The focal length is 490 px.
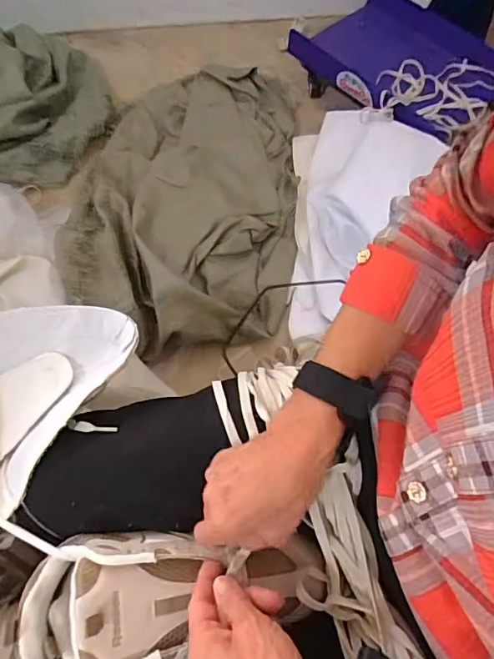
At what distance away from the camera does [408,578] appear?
32.1 cm

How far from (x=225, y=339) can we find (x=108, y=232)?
0.889 feet

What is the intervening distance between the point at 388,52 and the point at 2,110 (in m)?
0.847

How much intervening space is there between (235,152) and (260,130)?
0.082 metres

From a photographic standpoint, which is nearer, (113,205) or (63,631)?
(63,631)

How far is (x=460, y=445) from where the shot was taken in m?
0.235

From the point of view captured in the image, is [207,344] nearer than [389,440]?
No

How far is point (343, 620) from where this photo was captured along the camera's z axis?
1.211 ft

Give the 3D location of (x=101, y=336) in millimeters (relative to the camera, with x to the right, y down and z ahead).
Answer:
(-146, 7, 487)

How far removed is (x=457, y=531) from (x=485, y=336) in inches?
5.22

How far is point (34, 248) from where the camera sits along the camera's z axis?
0.890 metres

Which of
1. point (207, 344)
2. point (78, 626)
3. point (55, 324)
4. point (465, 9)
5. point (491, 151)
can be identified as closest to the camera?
point (491, 151)

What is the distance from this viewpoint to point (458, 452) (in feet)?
0.777

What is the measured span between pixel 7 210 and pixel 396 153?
732 millimetres

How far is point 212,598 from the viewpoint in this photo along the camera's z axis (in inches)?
13.96

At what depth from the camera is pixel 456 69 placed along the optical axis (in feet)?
3.667

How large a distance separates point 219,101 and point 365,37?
390 millimetres

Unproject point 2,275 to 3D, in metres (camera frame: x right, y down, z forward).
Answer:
(-0.406, -0.089, 0.807)

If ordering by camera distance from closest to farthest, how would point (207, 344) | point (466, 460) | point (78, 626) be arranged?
1. point (466, 460)
2. point (78, 626)
3. point (207, 344)

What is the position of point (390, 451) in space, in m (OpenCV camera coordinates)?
(0.103, 0.088, 0.352)

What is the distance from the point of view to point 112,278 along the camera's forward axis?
31.30 inches

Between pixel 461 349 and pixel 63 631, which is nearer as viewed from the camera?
pixel 461 349

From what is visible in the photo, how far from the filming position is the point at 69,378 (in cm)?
46.3
